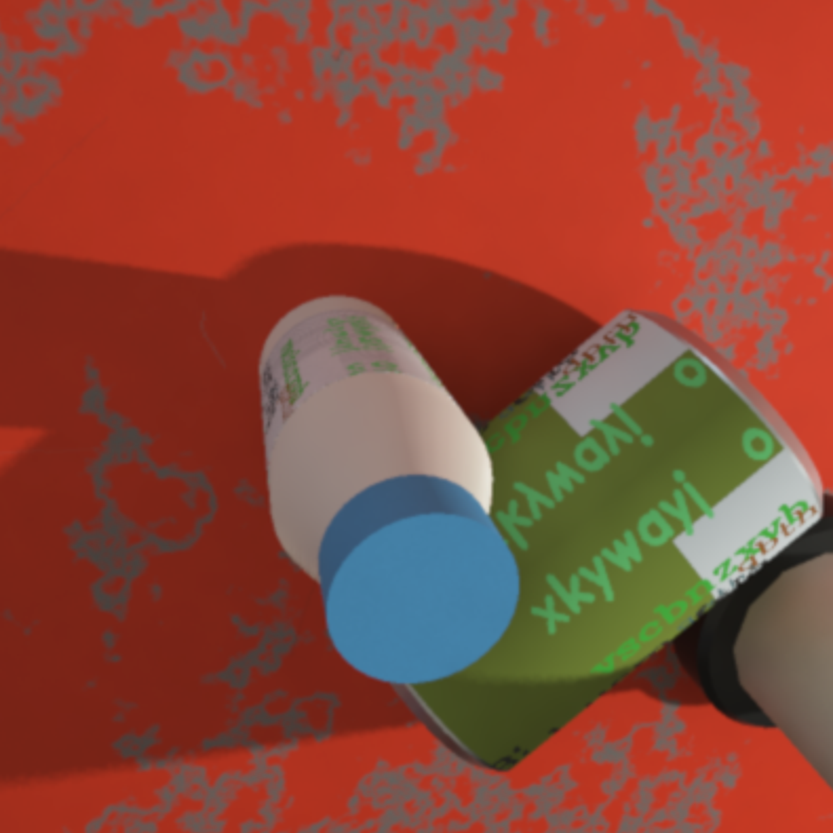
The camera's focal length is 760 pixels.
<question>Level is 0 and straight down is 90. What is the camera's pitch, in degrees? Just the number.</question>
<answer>65</answer>
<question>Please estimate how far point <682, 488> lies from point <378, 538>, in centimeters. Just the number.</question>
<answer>9</answer>
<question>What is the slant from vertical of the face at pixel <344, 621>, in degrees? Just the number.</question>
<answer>90</answer>
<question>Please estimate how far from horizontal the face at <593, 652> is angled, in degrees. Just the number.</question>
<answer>3</answer>
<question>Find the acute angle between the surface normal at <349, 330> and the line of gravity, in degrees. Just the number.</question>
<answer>90</answer>
